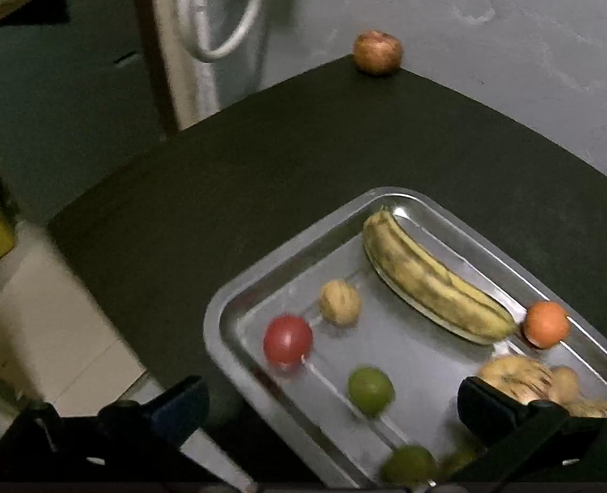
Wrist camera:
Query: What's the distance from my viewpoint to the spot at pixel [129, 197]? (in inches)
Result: It's roughly 13.3 inches from the lens.
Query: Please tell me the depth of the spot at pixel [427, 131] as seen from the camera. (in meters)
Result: 0.401 meters.
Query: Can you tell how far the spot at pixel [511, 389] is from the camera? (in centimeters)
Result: Somewhere near 17.3 centimeters.
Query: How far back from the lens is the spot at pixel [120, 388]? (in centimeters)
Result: 95.2 centimeters or so.
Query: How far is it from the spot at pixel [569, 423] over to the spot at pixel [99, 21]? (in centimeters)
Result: Best guess: 106.1 centimeters.
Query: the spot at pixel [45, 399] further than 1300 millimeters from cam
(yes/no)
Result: No.
